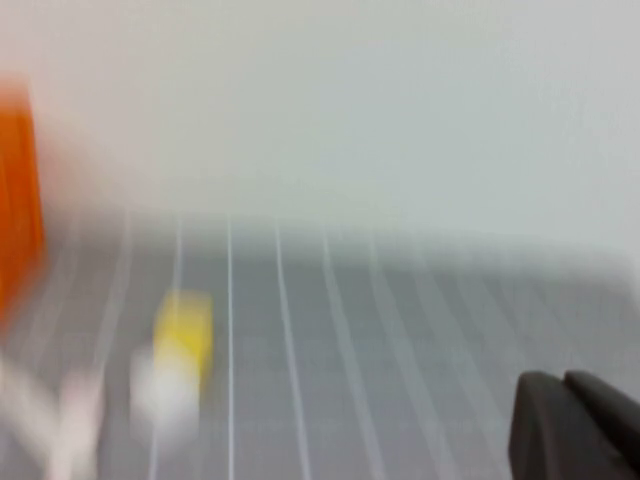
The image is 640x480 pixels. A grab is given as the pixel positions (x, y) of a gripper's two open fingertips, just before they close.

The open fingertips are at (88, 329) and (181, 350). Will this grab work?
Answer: No

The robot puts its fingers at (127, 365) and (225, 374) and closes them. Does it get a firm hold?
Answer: Yes

